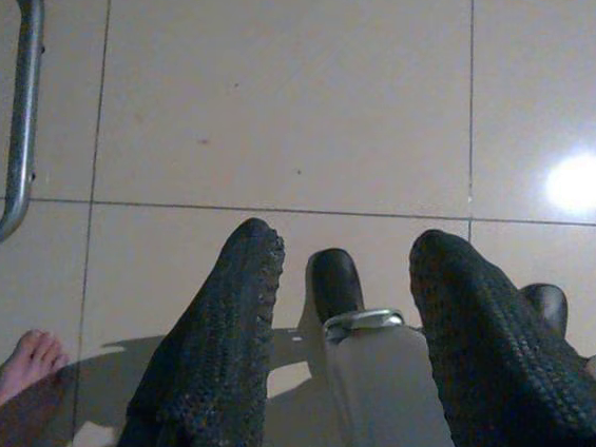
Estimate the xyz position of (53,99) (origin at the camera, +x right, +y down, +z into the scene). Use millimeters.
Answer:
(-375, -190, 655)

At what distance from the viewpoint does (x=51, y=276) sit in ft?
2.105

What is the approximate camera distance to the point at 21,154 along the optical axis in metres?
0.628

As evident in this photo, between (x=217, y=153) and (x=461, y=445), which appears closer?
(x=461, y=445)

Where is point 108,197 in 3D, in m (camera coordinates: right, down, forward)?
(-0.287, -0.039, 0.648)

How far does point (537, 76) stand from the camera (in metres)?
0.649

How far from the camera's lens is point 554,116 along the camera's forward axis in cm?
64.4

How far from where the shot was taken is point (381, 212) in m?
0.643

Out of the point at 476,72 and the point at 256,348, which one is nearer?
the point at 256,348

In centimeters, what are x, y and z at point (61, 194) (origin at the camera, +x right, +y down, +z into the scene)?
(-36.1, -4.4, 65.4)

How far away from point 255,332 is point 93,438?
708 millimetres

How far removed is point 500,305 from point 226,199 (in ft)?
1.961

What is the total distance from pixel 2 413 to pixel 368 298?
1.678ft

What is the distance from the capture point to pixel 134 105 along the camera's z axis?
0.657m

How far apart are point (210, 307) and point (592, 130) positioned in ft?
2.485

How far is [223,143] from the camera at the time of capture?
2.142ft

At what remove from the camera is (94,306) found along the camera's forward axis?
641mm

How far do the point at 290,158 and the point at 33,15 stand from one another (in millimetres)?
450

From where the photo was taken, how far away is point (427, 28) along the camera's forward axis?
0.657m

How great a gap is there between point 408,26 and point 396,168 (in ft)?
0.745

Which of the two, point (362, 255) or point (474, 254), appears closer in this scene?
point (474, 254)
